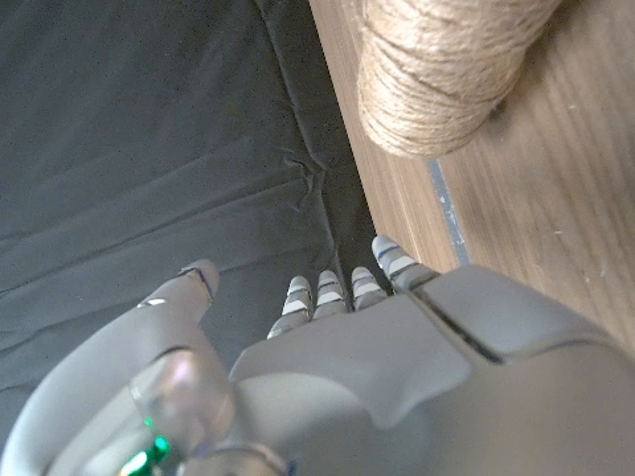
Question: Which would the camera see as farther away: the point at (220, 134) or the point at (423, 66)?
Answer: The point at (220, 134) is the farther one.

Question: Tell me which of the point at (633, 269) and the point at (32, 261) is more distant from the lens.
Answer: It would be the point at (32, 261).

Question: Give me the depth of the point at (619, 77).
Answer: 11.4 cm, roughly.

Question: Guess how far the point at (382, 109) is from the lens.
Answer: It's roughly 14.8 cm from the lens.

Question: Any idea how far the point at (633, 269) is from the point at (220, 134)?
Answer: Estimated: 53.1 cm.

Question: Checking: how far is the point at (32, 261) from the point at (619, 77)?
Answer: Approximately 75.2 cm.

